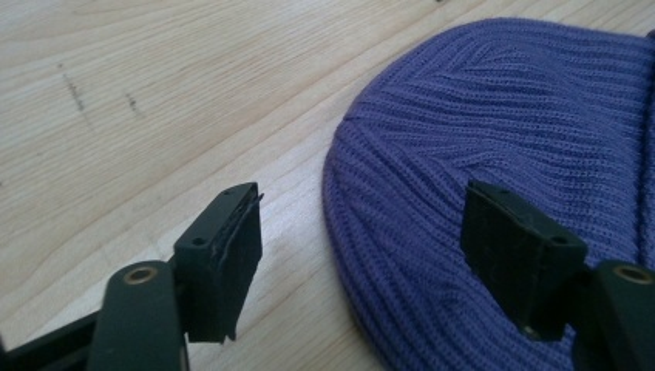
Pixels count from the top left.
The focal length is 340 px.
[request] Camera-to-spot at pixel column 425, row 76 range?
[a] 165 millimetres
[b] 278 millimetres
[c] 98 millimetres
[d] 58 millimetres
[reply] a
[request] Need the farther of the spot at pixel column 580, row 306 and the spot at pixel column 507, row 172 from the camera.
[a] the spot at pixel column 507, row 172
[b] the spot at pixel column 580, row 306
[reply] a
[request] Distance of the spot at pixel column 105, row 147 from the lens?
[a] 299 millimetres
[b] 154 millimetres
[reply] b
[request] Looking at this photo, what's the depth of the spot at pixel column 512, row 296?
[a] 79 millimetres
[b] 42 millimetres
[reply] a
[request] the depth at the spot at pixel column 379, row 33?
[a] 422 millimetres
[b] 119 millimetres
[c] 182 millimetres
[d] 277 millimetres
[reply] c
